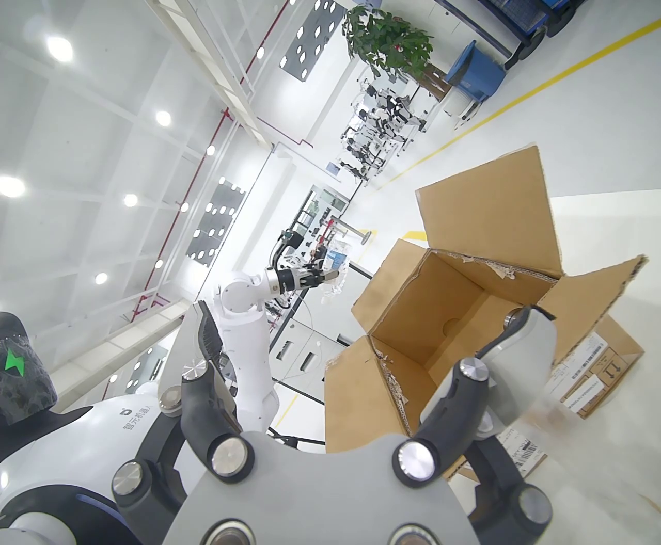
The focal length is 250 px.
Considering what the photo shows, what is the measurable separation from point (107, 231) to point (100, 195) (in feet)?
1.760

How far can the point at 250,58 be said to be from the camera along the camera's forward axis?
3.696 metres

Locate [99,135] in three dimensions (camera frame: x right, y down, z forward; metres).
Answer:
(-2.568, -1.270, 2.456)

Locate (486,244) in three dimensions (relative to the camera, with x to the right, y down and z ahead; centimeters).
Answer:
(20.1, -1.6, 35.1)

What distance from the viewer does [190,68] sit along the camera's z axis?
307.8 centimetres

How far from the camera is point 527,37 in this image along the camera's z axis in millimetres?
2477

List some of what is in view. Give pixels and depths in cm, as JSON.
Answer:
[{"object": "box", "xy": [408, 320], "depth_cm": 53.7}]

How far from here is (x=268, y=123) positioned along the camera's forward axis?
471.6 centimetres

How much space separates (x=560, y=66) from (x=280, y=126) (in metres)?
4.146

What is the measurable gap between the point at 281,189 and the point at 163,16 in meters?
2.884

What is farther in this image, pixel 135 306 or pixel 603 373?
pixel 135 306

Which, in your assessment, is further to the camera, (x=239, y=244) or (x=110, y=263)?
(x=239, y=244)

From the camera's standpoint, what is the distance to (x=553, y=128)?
63.10 inches

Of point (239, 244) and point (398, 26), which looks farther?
point (239, 244)

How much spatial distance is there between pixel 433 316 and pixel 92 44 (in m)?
3.485

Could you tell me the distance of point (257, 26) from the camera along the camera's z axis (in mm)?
3507

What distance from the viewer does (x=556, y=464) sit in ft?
0.878

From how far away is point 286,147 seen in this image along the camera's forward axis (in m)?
4.797
